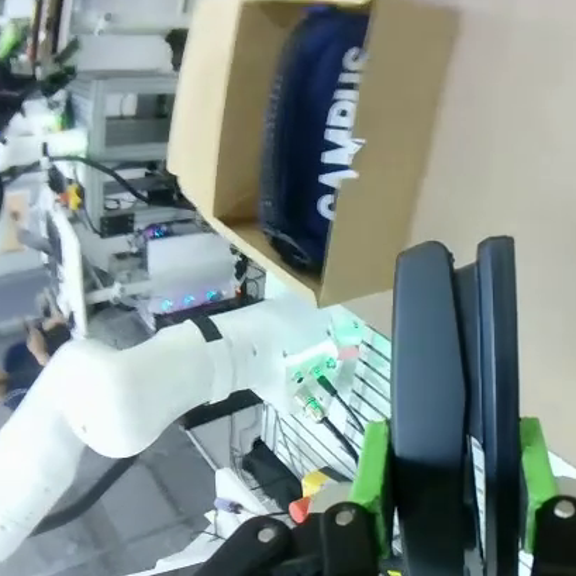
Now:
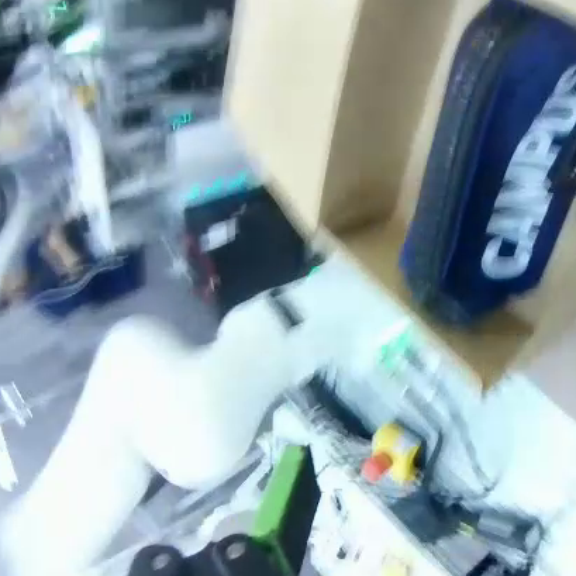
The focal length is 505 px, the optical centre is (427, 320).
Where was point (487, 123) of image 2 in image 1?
[297, 89]
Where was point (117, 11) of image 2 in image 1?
[98, 122]
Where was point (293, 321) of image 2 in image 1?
[214, 337]
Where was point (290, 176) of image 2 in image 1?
[195, 186]
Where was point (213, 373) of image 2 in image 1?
[134, 363]
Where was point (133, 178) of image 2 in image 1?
[113, 283]
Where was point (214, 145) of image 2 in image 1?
[188, 257]
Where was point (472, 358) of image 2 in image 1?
[311, 287]
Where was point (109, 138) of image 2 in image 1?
[89, 240]
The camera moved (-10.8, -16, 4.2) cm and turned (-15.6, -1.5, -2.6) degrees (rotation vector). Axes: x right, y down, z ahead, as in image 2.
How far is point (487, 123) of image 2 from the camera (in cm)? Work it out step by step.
In image 1: (297, 89)
Lens distortion: too large to triangulate
Estimated depth ≈ 24.0 cm
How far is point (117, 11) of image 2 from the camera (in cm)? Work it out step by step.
In image 1: (98, 122)
Lens distortion: too large to triangulate
Estimated depth ≈ 129.1 cm
